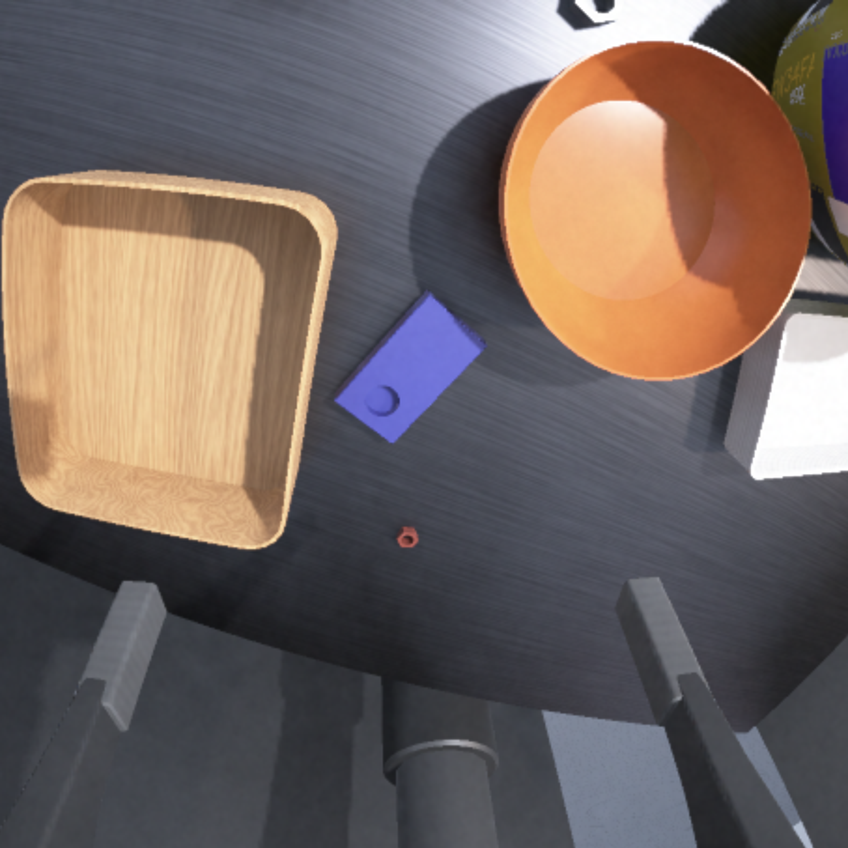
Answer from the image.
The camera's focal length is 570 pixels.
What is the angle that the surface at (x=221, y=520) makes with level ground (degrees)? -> 90 deg
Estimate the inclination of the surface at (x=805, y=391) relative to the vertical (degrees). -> 90 deg
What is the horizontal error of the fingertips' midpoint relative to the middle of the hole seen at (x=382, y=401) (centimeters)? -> 1.5 centimetres
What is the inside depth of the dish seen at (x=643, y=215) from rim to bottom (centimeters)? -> 4.6 centimetres
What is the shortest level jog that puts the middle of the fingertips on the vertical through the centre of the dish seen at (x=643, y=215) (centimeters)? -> 12.8 centimetres
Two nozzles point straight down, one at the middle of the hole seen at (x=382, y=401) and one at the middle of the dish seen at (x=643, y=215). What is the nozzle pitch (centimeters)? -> 13.9 centimetres
